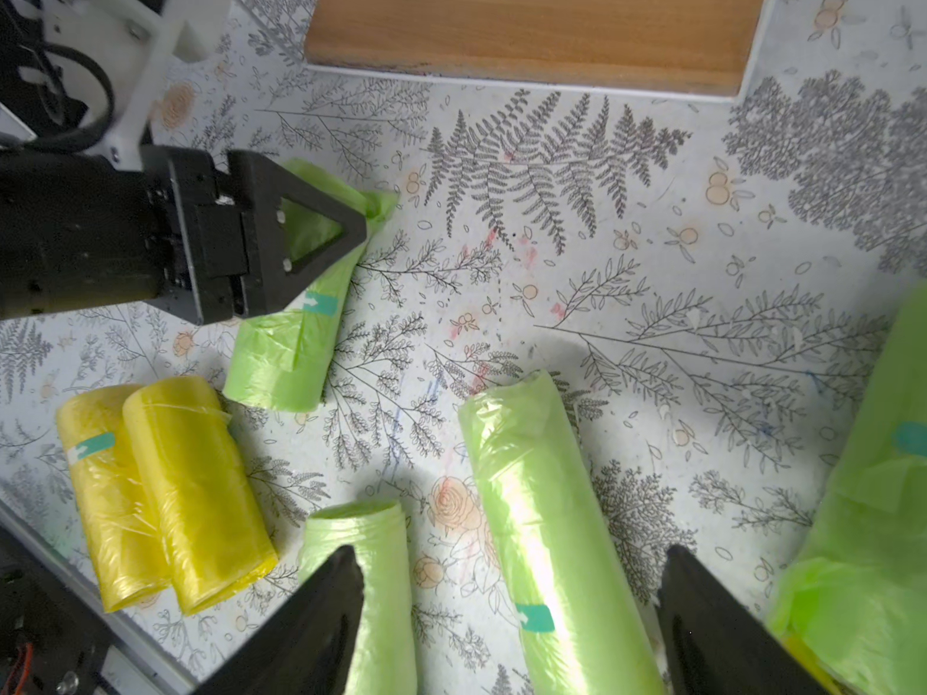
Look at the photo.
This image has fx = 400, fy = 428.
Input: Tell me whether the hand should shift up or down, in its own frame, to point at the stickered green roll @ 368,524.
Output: down
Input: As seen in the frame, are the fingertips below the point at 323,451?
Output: yes
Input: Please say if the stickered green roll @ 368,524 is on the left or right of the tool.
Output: left
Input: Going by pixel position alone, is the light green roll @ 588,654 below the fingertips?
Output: yes
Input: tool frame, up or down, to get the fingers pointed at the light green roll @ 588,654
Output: down
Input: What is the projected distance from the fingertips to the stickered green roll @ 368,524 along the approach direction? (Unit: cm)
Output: 7.9
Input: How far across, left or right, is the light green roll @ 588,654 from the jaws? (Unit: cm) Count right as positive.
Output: +3.1
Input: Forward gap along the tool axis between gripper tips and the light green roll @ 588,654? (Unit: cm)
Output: 2.9
